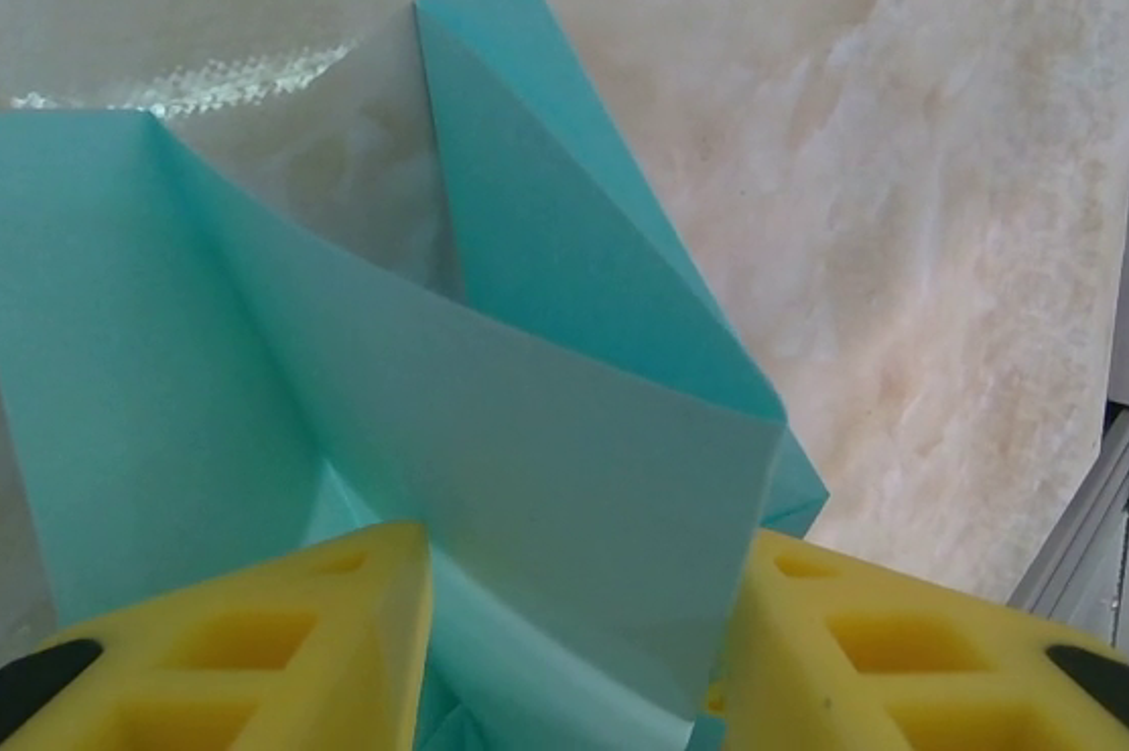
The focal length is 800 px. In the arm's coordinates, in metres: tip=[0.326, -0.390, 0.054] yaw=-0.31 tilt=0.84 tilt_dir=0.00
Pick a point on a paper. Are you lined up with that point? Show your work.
Paper: at (234, 394)
Going straight down, the gripper lands at: (572, 562)
Error right in the image: about -0.022 m
Error up in the image: about 0.017 m
Image right, in the arm's axes = (cos(yaw), sin(yaw)) = (cos(-0.31), sin(-0.31)) = (0.952, -0.305)
Image up, in the arm's axes = (-sin(yaw), cos(yaw)) = (0.305, 0.952)
Move = error right * image right + error up * image up = -0.022 * (0.952, -0.305) + 0.017 * (0.305, 0.952) = (-0.016, 0.023) m
New position = tip + move = (0.326, -0.390) + (-0.016, 0.023) = (0.310, -0.367) m
Distance to move = sqrt((-0.016)^2 + 0.023^2) = 0.028 m
Lined up (within 0.02 m)? 0.028 >= 0.02, so no
